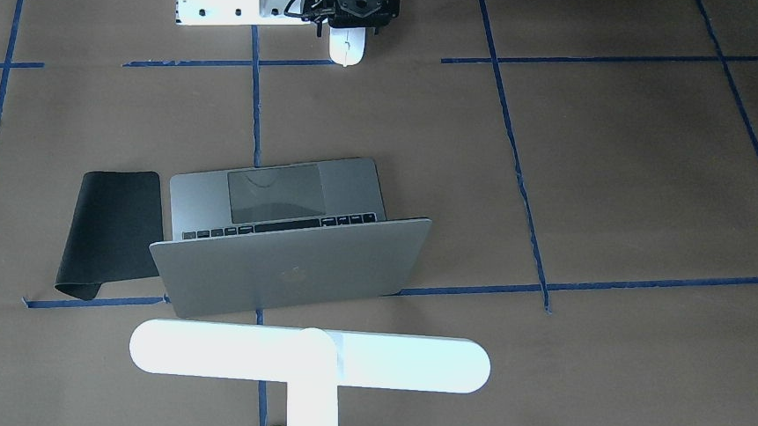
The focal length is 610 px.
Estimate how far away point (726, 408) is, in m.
0.806
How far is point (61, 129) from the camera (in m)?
0.925
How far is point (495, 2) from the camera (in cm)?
107.1
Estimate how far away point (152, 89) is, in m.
0.968
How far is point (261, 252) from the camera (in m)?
0.668
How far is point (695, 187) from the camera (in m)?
0.938
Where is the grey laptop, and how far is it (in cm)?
(304, 237), 65.6 cm
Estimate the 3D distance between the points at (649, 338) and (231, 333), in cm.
65.5
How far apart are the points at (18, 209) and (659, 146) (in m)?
0.988
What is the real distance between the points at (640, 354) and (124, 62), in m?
0.881
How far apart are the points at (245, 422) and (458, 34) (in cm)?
72.1
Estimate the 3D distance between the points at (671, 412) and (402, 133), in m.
0.532
